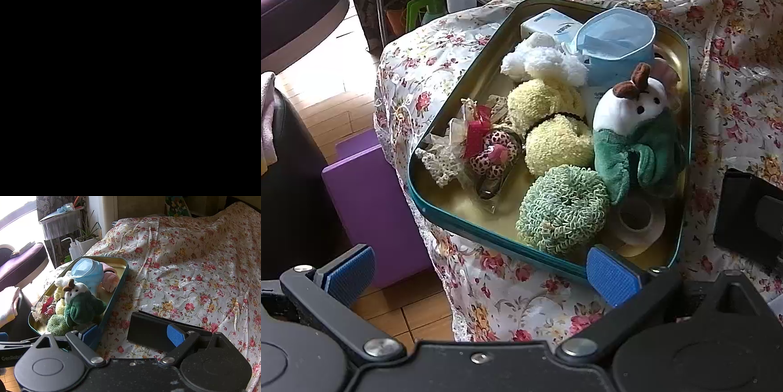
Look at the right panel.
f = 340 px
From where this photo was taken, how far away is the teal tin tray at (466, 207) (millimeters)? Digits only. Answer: 247
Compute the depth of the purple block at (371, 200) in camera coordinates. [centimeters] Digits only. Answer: 51.1
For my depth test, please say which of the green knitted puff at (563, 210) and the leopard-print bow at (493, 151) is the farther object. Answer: leopard-print bow
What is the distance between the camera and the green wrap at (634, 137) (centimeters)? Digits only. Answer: 19.4
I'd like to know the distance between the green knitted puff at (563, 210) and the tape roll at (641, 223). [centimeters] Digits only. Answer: 7.2
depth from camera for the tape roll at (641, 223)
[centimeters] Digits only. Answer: 21.6
